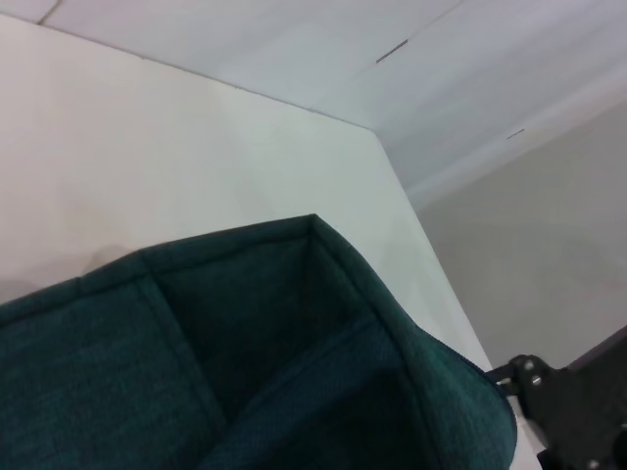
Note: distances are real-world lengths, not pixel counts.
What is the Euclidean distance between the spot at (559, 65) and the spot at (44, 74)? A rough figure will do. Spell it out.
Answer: Eight hundred sixty-nine millimetres
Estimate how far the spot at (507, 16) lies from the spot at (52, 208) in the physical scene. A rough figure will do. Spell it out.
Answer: Six hundred one millimetres
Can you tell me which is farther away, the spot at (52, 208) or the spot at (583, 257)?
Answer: The spot at (583, 257)
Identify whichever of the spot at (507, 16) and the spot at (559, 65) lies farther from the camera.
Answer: The spot at (559, 65)
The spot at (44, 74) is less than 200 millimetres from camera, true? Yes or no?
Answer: No
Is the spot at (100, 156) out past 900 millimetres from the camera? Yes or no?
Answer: No
